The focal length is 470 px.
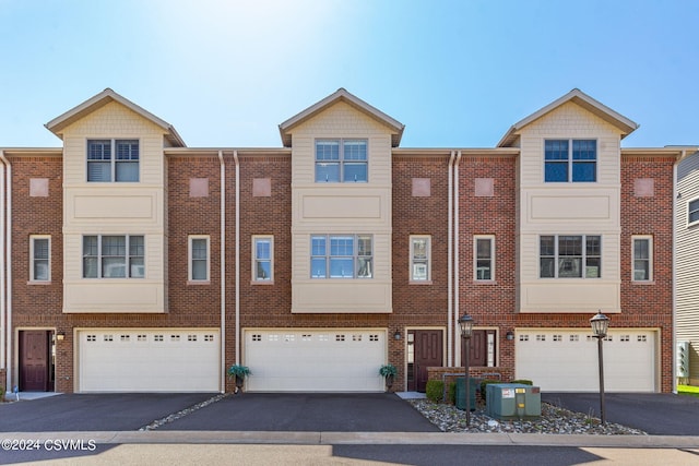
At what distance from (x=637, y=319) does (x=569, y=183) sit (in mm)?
4972

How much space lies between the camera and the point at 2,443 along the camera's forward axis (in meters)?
9.34

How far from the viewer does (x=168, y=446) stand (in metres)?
9.11

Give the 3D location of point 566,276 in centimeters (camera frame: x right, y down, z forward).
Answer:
(699, 141, 1517)

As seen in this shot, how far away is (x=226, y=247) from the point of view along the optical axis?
50.9 feet

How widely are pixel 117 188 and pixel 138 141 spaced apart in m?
1.66

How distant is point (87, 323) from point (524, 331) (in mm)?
14241

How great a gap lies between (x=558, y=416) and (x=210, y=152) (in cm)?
1273

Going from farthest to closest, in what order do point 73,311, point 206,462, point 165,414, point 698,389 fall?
point 698,389, point 73,311, point 165,414, point 206,462

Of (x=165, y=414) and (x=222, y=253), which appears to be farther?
(x=222, y=253)

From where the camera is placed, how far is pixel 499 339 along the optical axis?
15414mm

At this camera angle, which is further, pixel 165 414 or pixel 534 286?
pixel 534 286

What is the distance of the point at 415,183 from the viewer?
1568 cm

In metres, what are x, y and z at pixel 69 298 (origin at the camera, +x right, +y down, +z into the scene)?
(-8.84, 2.07, 14.84)

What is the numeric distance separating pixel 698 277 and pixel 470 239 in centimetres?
1026

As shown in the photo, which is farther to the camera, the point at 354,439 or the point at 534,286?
the point at 534,286

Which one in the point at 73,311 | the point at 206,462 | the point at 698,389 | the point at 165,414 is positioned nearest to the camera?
the point at 206,462

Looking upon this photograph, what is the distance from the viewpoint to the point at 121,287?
14883 mm

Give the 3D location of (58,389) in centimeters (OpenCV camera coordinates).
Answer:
(-937, 503, 1514)

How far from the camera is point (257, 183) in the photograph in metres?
15.7

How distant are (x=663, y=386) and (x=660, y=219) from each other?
5.45m

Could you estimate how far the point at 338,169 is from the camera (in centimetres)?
1537

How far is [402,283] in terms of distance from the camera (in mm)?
15492
